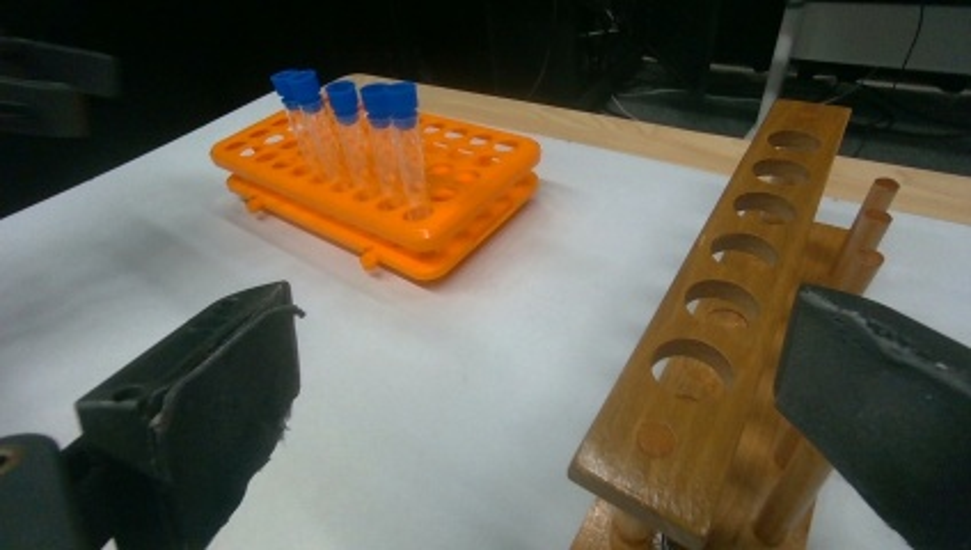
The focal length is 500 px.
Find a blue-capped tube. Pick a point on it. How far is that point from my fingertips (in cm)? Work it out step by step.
Where the fingertips would meet: pixel (523, 303), depth ≈ 11.2 cm
Blue-capped tube: pixel (401, 90), depth ≈ 24.1 cm
Ahead = object depth - fingertip depth = 24.1 - 11.2 = 12.9 cm
Right of the fingertips ≈ -4.9 cm
Down from the fingertips ≈ -9.6 cm
Straight-line distance = √(ahead² + right² + down²) = √(12.9² + (-4.9)² + (-9.6)²) = 16.8 cm
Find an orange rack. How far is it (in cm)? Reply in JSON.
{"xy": [479, 159], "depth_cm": 33.2}
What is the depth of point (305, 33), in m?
1.359
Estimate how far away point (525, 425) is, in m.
0.233
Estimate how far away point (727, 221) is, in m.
0.193
